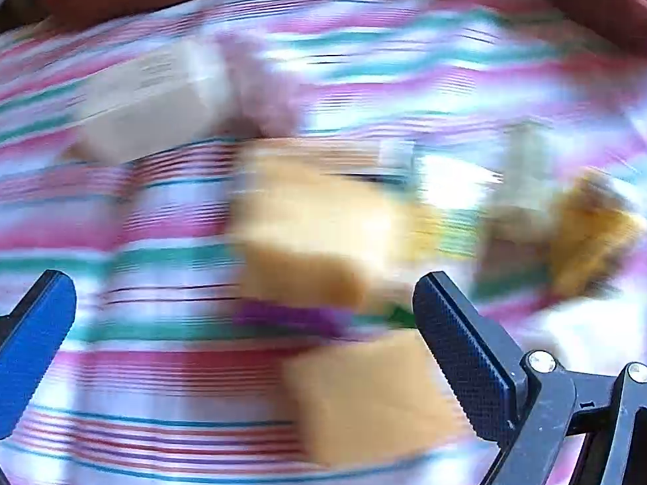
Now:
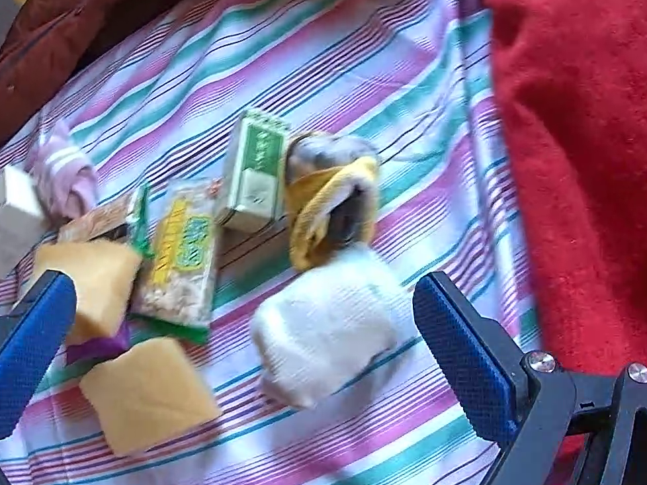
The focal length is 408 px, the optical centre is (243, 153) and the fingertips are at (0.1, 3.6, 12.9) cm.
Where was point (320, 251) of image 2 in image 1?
[588, 281]
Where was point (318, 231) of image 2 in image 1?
[599, 263]
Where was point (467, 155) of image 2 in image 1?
out of view
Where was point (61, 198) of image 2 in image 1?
[272, 107]
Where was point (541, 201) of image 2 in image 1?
out of view
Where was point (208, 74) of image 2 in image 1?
[457, 57]
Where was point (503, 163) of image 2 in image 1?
out of view
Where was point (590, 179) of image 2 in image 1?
out of view
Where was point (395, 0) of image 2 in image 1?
[622, 86]
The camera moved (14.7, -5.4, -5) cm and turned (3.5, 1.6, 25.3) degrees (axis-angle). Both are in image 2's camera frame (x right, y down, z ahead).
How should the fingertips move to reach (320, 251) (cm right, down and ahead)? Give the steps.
In image 1: (588, 281)
Lens distortion: too large to triangulate
Depth by eye ≈ 19.5 cm
Right of the camera ≈ 3.8 cm
Down from the camera ≈ 4.8 cm
From the fingertips = (right, down, depth) − fingertips = (3.8, 4.8, 19.5) − (0.1, 3.6, 12.9) = (3.7, 1.2, 6.6) cm
Would the fingertips close on that exact spot? no
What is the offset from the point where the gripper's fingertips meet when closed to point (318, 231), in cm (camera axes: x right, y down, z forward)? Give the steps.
In image 1: (599, 263)
Lens distortion: too large to triangulate
Depth by eye ≈ 19.0 cm
Right of the camera = (x − centre x) × depth ÷ focal length = (318 − 243) × 19.0 ÷ 408 = 3.5 cm
Down from the camera = (y − centre y) × depth ÷ focal length = (231 − 153) × 19.0 ÷ 408 = 3.6 cm
From the fingertips = (right, down, depth) − fingertips = (3.5, 3.6, 19.0) − (0.1, 3.6, 12.9) = (3.4, 0.0, 6.1) cm
Would the fingertips close on that exact spot? no
